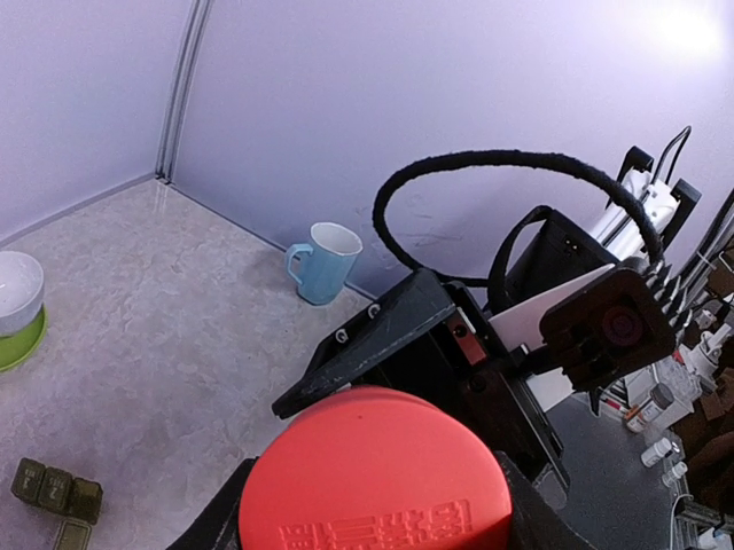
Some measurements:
The scene depth at point (619, 353) is 5 inches.
The distance between the camera and point (170, 42) comes out to 24 inches.
The distance from the camera to point (505, 315) is 7 inches.
Of the two, point (460, 53) and point (169, 512), the one nearest the camera is point (169, 512).
